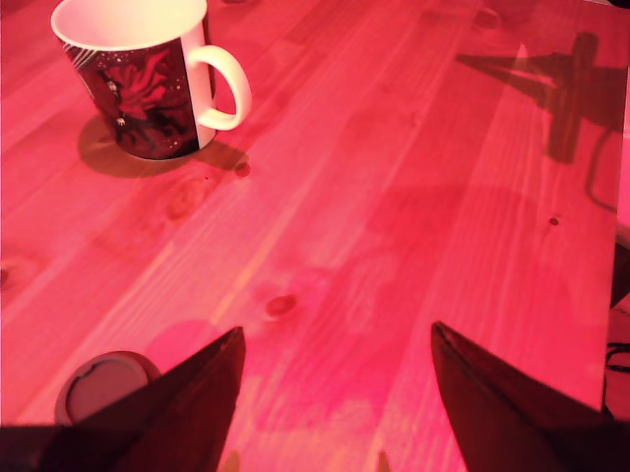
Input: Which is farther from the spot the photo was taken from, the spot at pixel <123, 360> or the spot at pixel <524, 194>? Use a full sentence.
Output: Ranking the spot at pixel <123, 360> and the spot at pixel <524, 194> by depth, the farther comes out as the spot at pixel <524, 194>.
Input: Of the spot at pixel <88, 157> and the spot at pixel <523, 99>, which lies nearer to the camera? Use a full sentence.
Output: Between the spot at pixel <88, 157> and the spot at pixel <523, 99>, the one closer to the camera is the spot at pixel <88, 157>.
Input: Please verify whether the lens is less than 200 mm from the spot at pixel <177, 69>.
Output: nope
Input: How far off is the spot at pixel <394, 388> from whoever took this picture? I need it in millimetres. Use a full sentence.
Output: The distance from the camera to the spot at pixel <394, 388> is 198 mm.
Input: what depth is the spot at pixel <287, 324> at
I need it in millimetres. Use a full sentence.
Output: The spot at pixel <287, 324> is at a depth of 217 mm.
